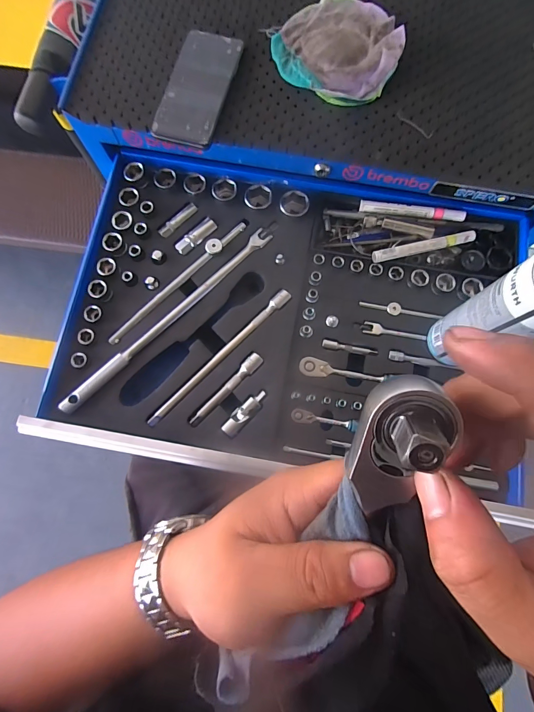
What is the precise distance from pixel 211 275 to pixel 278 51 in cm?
29.4

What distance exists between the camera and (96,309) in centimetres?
45.2

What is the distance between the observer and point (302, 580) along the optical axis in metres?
0.137

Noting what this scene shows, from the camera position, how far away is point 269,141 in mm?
421

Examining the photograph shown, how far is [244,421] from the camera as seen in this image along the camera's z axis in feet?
1.420

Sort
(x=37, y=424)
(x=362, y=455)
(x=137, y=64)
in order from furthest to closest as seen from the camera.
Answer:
(x=137, y=64) > (x=37, y=424) > (x=362, y=455)

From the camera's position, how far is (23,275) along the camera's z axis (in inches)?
54.02

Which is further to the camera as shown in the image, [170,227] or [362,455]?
[170,227]

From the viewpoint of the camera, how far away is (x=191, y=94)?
16.50 inches

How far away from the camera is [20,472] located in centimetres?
129.3

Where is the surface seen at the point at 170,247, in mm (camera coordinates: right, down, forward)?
(-134, -151, 478)

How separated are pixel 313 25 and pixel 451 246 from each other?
1.096 ft

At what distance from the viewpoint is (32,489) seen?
123.1cm

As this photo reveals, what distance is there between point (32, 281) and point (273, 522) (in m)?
1.589

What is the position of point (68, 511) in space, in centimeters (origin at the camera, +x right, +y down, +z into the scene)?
(-70.2, 54.9, 121.5)

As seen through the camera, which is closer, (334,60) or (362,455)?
(362,455)

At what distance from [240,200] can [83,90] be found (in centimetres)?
22.7

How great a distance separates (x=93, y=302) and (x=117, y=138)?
217mm

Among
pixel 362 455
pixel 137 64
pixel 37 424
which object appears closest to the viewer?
pixel 362 455

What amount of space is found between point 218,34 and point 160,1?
99 millimetres

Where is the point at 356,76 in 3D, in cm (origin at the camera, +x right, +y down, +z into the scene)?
(10.8, -33.7, 41.4)

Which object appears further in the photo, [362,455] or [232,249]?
[232,249]

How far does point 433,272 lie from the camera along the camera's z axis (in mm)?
461
